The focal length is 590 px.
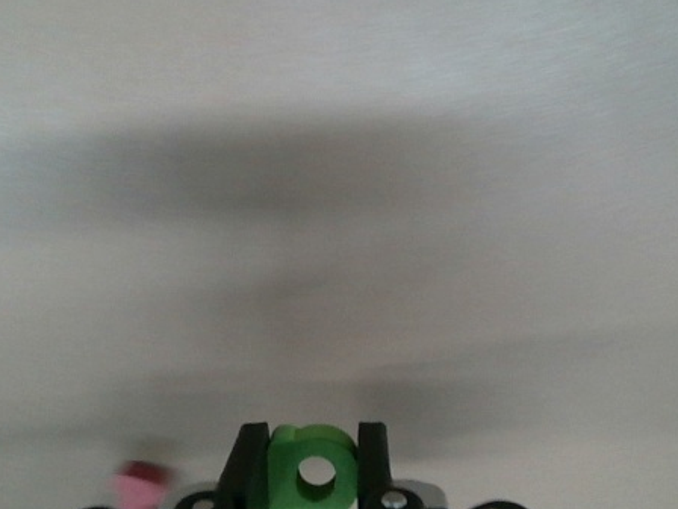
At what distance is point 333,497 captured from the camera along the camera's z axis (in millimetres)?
153

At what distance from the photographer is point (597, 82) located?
6.36 inches

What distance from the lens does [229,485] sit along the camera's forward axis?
0.420 ft

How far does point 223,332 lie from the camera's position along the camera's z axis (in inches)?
7.30

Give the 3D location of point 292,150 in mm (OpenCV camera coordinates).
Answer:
(-13, -30, 171)

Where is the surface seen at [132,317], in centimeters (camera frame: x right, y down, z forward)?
(-6.5, 2.0, 18.6)

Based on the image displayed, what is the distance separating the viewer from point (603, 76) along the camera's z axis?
0.161 meters

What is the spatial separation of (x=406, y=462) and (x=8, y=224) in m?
0.147

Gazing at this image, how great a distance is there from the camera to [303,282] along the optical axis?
0.180m

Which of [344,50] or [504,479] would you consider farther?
[504,479]

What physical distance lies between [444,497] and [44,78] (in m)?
0.175

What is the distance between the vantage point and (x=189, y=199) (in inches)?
6.95

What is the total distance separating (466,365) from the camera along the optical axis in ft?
0.602

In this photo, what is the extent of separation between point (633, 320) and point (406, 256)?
0.072 meters

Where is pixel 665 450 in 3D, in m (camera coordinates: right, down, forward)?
(0.105, 0.063, 0.186)

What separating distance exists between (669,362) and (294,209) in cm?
12.5

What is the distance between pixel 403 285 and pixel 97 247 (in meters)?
0.095

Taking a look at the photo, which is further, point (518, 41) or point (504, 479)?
point (504, 479)

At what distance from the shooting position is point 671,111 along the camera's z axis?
16.2 cm

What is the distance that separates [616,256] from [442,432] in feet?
0.253
